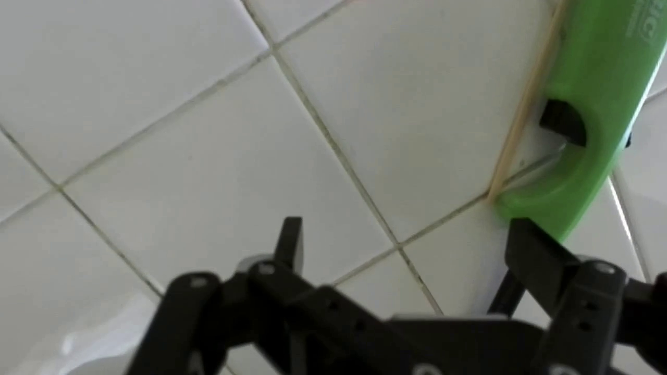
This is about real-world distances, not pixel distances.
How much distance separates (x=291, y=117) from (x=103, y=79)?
0.251 feet

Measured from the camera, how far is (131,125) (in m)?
0.16

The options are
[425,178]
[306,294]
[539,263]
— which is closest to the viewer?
[306,294]

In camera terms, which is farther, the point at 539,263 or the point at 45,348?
the point at 45,348

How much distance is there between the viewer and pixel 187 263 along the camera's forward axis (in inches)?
7.31

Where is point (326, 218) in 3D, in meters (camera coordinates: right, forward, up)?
(-0.004, 0.186, -0.015)

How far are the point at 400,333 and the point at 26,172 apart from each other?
17.1 cm

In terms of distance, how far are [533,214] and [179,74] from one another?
17.0 centimetres

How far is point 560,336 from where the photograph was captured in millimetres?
79

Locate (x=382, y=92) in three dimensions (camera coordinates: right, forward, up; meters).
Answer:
(0.021, 0.169, 0.043)

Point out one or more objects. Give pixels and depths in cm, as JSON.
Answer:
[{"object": "black trigger", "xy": [563, 123], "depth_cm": 17.1}, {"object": "green lighter", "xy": [599, 67], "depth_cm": 15.6}, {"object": "thin tan stick", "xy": [525, 107], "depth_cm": 17.9}]

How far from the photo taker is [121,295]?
187 mm

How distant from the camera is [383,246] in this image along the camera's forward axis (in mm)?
195

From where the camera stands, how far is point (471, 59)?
16.8 centimetres

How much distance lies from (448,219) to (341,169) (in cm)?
6.2

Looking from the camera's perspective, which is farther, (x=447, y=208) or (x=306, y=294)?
(x=447, y=208)

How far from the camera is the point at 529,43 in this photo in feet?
0.55

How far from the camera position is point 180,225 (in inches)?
7.05
